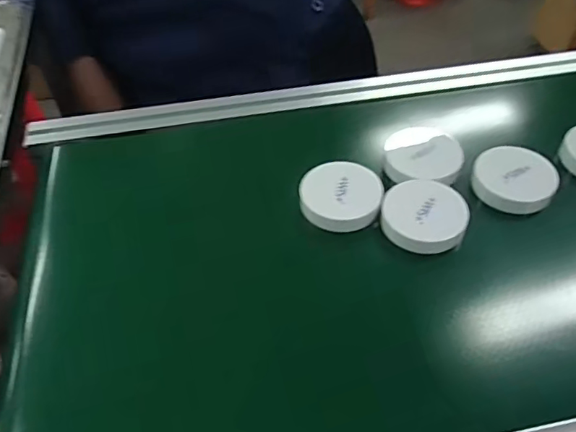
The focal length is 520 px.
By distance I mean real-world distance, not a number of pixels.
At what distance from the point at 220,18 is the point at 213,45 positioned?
46 millimetres

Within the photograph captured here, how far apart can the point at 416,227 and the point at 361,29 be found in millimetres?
515

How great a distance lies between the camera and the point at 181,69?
933 millimetres

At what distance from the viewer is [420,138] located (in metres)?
0.529

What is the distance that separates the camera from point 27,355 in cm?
44.0

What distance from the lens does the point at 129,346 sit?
0.473 m

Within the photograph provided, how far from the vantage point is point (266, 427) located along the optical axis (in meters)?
0.453

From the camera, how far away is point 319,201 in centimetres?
49.4

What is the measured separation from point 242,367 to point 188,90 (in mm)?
611

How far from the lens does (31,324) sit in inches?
17.80

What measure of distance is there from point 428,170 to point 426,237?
9.3 centimetres

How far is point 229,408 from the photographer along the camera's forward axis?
0.463 m

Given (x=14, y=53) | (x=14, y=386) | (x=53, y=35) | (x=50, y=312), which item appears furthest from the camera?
(x=53, y=35)

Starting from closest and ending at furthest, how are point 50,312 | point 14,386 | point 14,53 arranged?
point 14,386 → point 50,312 → point 14,53

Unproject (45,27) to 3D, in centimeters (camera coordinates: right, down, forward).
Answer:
(-38.0, -29.7, 85.7)

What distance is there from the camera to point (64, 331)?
0.460 metres

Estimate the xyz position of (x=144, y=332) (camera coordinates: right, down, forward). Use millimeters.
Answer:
(-131, 107, 479)

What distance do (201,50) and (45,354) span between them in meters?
0.621

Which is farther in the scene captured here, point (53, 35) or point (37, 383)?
point (53, 35)

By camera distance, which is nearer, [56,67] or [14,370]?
[14,370]

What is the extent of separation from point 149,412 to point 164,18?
667 mm

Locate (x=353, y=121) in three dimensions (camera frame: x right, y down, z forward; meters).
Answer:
(0.077, -0.109, 0.612)

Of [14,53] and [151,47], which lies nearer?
[14,53]
